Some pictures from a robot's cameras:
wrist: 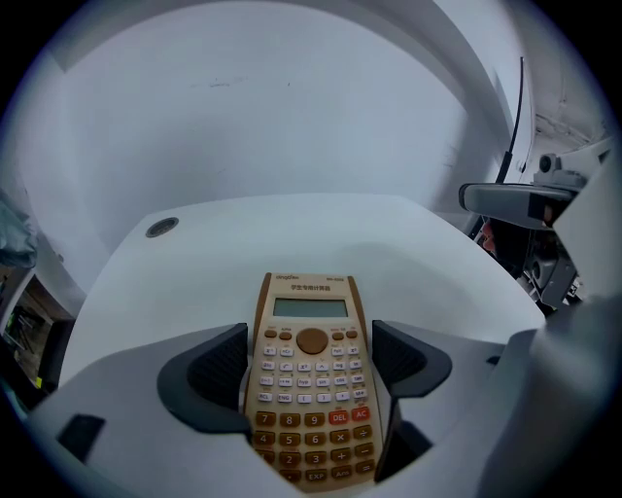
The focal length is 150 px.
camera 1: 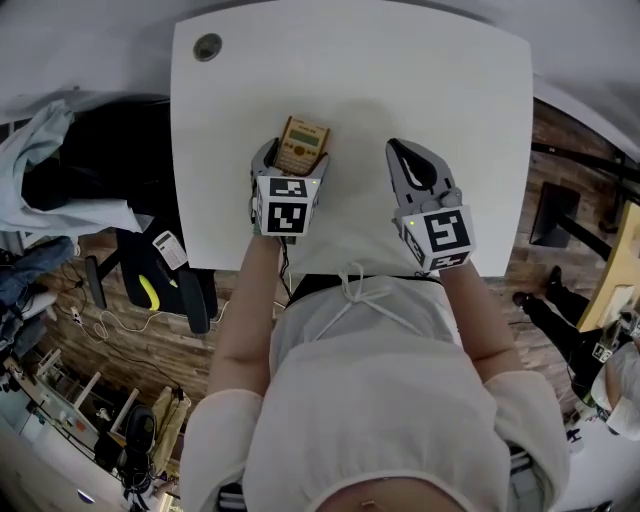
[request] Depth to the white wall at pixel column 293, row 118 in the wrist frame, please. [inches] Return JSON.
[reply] {"result_in": 12.9}
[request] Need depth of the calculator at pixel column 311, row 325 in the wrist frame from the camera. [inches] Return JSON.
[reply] {"result_in": 3.8}
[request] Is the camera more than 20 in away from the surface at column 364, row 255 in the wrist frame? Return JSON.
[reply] {"result": false}
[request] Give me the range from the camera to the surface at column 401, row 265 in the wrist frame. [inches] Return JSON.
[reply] {"result_in": 7.6}
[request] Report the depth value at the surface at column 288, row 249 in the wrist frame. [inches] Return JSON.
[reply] {"result_in": 8.0}
